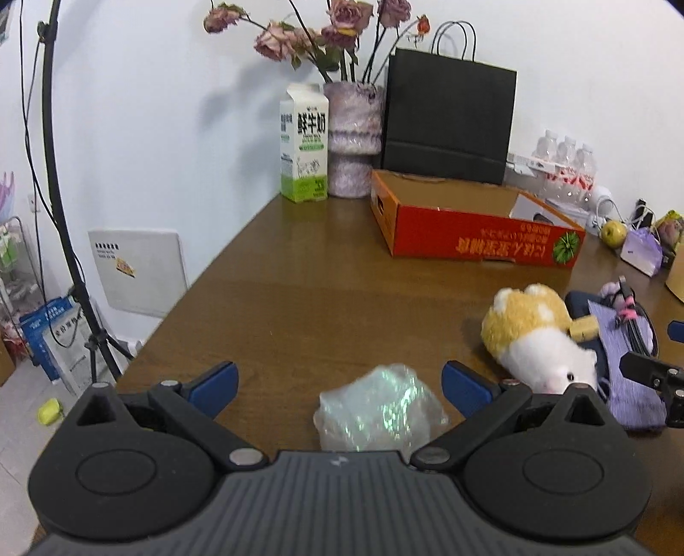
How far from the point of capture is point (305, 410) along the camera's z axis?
205mm

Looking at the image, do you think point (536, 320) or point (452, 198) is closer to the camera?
point (536, 320)

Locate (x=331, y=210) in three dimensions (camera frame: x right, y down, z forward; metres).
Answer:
(-0.017, -0.135, 0.570)

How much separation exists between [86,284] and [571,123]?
1.740 m

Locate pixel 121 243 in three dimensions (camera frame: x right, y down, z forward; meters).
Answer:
(-0.735, -0.140, 0.882)

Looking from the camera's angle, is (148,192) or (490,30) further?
(148,192)

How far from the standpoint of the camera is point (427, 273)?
383 mm

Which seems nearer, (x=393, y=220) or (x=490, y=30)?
(x=393, y=220)

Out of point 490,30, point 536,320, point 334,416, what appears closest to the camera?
point 334,416

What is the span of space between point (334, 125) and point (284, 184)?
0.158m

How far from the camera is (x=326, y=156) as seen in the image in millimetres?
591

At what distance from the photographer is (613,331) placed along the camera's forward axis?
230 mm

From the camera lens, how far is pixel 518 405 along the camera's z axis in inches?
3.06

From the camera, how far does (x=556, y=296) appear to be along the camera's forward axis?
24.8cm

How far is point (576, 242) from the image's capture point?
407 millimetres

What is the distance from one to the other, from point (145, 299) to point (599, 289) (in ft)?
4.155

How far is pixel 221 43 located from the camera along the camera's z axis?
1.904 feet

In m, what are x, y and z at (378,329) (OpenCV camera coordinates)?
(0.035, 0.041, 0.286)

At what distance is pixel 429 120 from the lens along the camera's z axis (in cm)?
55.3

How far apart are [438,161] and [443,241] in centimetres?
27.4

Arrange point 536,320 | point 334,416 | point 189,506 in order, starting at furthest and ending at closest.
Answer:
point 536,320
point 334,416
point 189,506

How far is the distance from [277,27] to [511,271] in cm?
53.3

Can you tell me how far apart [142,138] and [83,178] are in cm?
32.2
